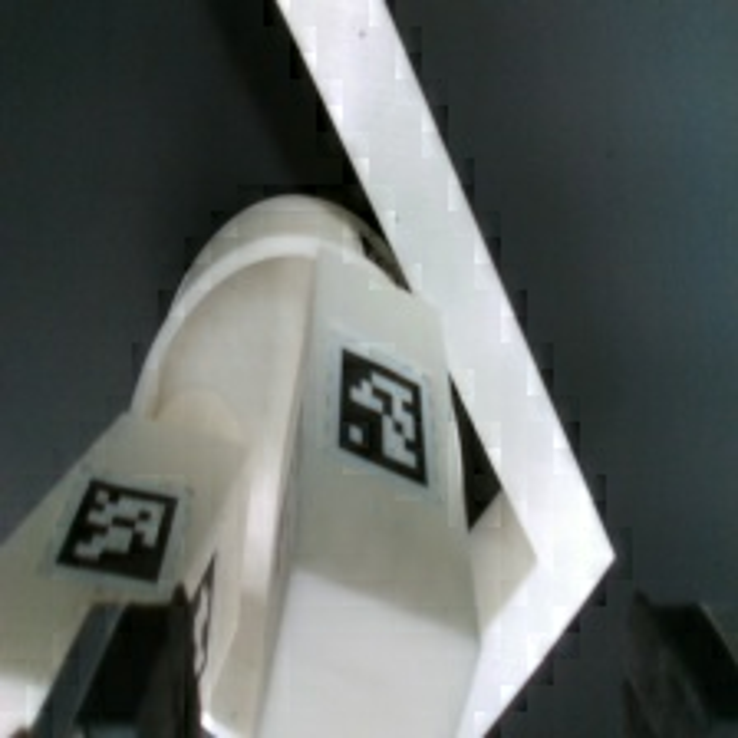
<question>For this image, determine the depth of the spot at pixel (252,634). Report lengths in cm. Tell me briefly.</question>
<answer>Around 17.9 cm.</answer>
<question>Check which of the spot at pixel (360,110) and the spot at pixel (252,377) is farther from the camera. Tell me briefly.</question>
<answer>Probably the spot at pixel (252,377).</answer>
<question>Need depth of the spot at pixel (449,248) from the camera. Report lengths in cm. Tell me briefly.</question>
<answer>The depth is 14.2 cm.</answer>
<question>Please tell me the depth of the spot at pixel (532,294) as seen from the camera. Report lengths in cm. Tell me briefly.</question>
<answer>Roughly 18.2 cm.</answer>
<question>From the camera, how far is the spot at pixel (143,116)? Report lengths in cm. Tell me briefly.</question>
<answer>Somewhere near 15.4 cm.</answer>
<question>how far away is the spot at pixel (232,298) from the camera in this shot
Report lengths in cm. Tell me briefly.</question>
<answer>I'd say 15.8 cm.</answer>
